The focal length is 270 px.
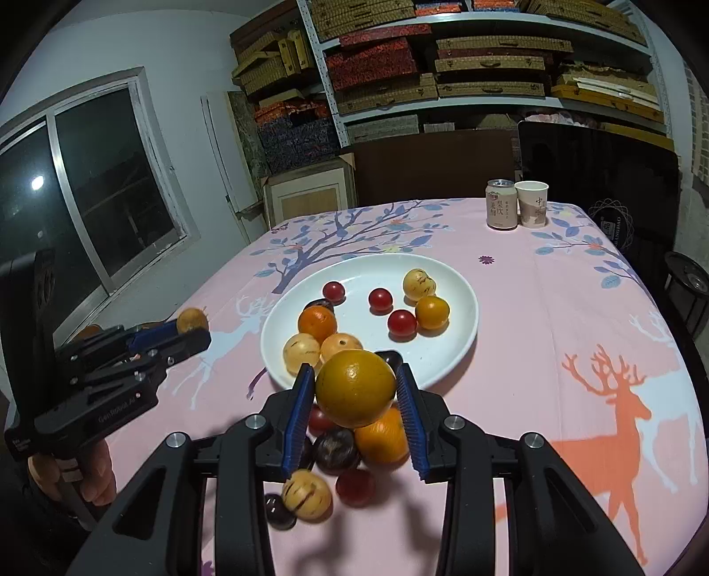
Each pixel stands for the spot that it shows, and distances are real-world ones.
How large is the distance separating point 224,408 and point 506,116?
1532 millimetres

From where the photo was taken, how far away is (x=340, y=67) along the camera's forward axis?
967 millimetres

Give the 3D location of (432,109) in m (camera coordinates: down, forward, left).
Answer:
(-0.974, 1.091, -0.383)

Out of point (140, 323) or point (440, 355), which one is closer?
point (440, 355)

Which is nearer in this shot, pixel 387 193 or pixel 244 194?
pixel 387 193

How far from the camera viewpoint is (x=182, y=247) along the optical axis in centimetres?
126.7

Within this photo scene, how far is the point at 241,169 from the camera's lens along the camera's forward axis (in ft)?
4.89

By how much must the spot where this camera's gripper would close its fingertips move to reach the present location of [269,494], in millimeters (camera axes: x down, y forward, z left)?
(118, 42, 72)

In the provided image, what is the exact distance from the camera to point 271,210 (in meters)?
1.63

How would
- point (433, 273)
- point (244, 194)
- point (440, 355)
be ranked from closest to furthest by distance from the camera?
point (440, 355), point (433, 273), point (244, 194)

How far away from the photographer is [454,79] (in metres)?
0.91

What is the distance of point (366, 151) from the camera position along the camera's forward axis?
129.0 centimetres

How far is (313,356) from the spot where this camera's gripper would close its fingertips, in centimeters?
15.2

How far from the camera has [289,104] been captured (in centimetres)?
141.1

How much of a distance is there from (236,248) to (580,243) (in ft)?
5.57

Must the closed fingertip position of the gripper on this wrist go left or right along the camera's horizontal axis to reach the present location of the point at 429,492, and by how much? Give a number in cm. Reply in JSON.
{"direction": "right", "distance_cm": 5.5}

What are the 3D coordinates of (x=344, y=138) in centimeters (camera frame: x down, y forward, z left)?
(-90.5, 132.1, 6.6)

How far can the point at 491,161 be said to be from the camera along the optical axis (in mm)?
1066

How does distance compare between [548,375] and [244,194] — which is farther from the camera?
[244,194]

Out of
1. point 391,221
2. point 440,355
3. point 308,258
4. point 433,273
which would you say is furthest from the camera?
point 391,221

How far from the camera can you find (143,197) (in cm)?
106.6

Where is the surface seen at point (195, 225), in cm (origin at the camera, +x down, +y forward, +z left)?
(-43.4, 130.4, 91.2)

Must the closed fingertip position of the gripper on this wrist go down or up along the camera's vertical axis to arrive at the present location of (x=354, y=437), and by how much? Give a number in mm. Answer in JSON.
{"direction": "down", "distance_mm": 75}

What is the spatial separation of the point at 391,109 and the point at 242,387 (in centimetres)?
138.3

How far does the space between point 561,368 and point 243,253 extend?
2.282ft

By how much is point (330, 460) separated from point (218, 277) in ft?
1.71

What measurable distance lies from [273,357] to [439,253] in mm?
318
